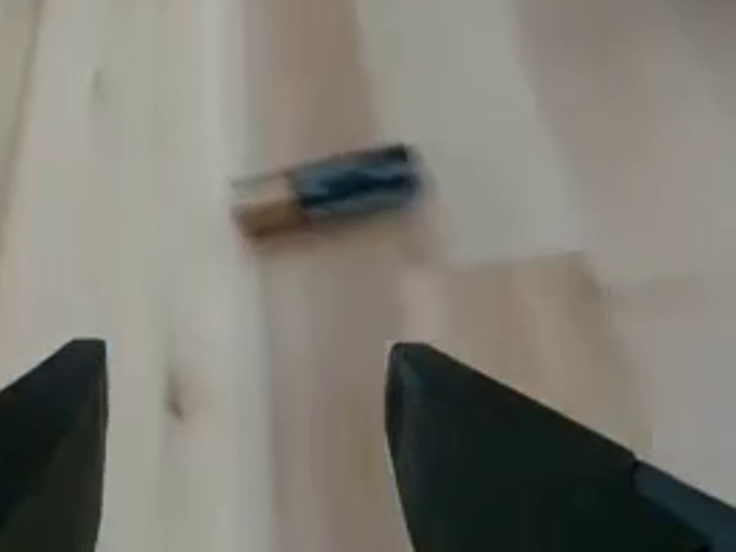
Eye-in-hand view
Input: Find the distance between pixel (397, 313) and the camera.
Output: 22.7 cm
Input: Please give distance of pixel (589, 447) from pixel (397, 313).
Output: 14.4 cm
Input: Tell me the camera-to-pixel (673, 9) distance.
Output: 27.5 cm
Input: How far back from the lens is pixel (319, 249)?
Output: 24.0 cm
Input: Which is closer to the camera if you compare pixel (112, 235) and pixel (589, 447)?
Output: pixel (589, 447)
